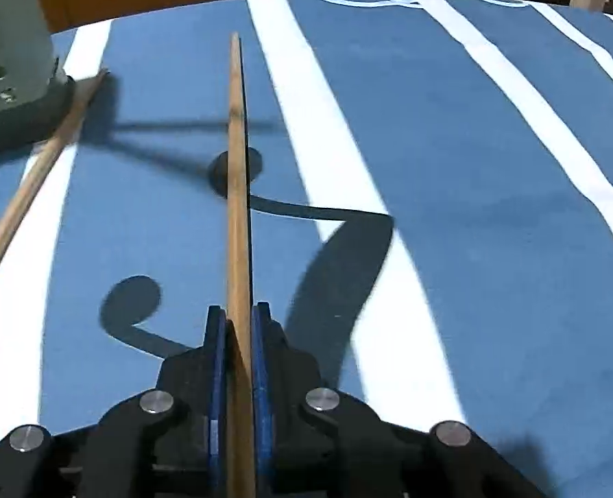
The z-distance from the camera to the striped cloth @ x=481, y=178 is seven inches.
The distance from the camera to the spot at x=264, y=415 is three inches.
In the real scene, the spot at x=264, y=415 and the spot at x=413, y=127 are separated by six inches, point to point.
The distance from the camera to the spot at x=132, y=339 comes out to five inches.
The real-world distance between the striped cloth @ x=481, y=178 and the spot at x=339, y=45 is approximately five inches.
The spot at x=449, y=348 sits five inches from the camera.
